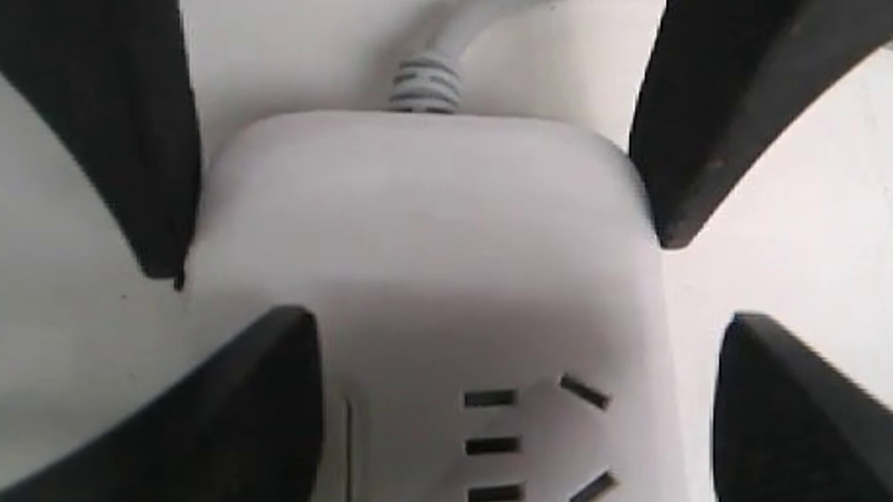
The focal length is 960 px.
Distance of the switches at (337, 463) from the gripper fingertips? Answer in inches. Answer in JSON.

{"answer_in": 1.0}

